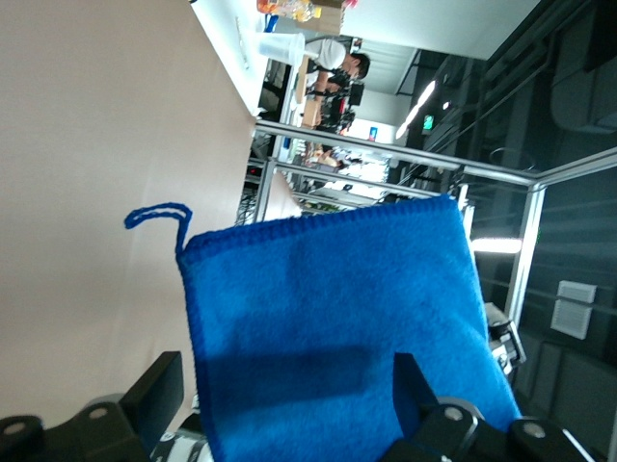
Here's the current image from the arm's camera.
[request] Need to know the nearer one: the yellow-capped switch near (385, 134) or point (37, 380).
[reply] There isn't a yellow-capped switch in this view.
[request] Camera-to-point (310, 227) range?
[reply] around 17.5 centimeters
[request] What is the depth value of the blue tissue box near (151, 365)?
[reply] I don't see the blue tissue box anywhere in the frame.
